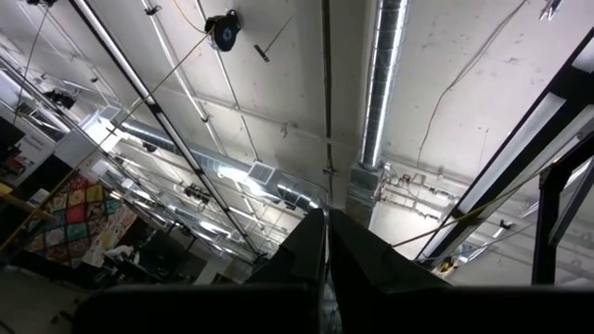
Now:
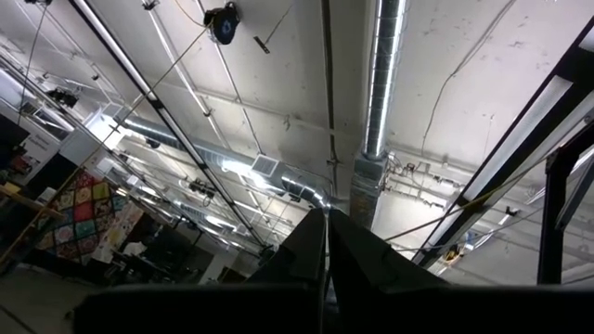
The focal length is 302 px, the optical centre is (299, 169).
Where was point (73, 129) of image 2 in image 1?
[69, 130]
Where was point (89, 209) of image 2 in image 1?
[82, 211]
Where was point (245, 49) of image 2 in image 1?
[245, 57]
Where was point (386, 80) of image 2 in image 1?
[384, 91]
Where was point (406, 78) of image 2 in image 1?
[404, 90]
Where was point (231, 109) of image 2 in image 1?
[229, 115]
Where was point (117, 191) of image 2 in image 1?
[111, 194]
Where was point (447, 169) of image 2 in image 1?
[443, 181]
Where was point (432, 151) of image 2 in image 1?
[428, 163]
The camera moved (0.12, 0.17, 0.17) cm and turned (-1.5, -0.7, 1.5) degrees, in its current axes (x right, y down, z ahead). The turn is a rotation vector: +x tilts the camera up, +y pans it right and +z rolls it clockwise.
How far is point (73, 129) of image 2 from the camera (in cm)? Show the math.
Same point in image 1: (69, 130)
Lens distortion: small
Without the rotation = (69, 130) rotated by (1.5, 0.7, -1.5) degrees = (73, 128)
Parallax in y = 128 - 129 = -1 px, too small to triangulate
Depth by eye ≈ 450.9 cm
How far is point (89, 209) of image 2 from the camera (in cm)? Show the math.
Same point in image 1: (82, 211)
Lens distortion: small
Without the rotation = (82, 211) rotated by (1.5, 0.7, -1.5) degrees = (89, 208)
Parallax in y = 208 - 209 = -1 px, too small to triangulate
Depth by eye ≈ 494.5 cm
